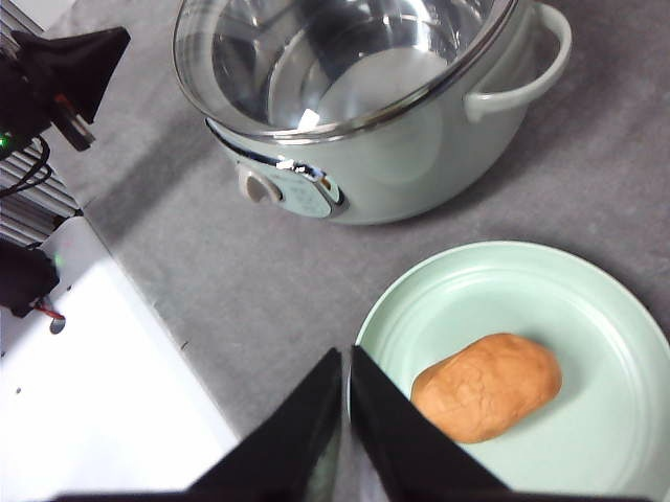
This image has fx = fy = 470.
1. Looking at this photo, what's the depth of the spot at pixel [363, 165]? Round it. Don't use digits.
thirty centimetres
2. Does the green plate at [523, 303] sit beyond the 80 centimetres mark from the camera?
no
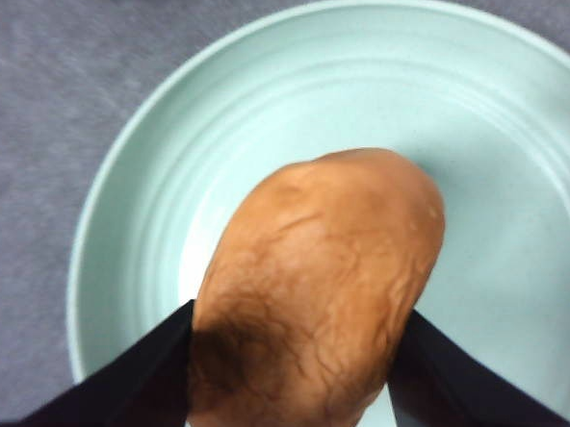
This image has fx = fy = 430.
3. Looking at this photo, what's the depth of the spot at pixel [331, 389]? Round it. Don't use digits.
eight centimetres
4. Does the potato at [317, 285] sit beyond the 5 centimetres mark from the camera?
yes
